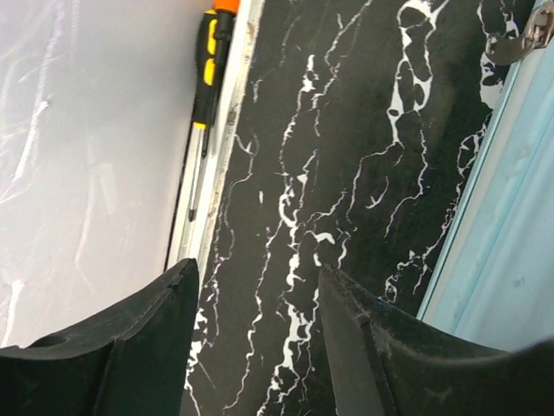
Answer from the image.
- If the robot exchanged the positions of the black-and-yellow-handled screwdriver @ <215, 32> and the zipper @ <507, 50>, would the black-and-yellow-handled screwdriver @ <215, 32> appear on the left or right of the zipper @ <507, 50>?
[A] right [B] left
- A
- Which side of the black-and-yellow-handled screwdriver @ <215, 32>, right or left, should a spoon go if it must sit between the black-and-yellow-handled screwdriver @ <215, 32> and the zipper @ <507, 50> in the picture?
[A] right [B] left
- A
